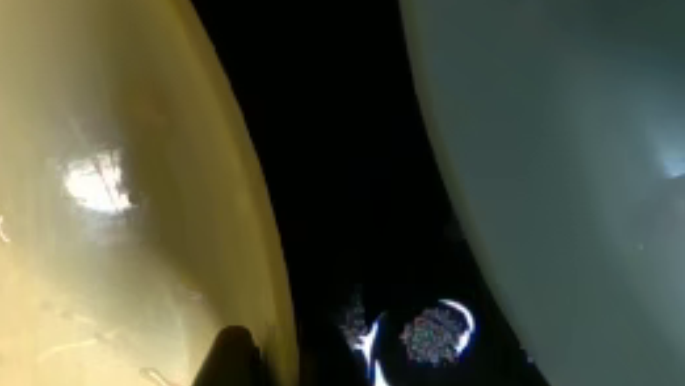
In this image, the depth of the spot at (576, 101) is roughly 9.3 cm.
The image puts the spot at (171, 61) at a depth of 8.9 cm.
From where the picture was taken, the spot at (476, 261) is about 10.4 cm away.
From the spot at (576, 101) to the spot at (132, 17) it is 4.8 cm.
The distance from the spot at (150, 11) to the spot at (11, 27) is 1.5 cm.
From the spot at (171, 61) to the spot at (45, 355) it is 4.0 cm.
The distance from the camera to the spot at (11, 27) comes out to 8.7 cm.
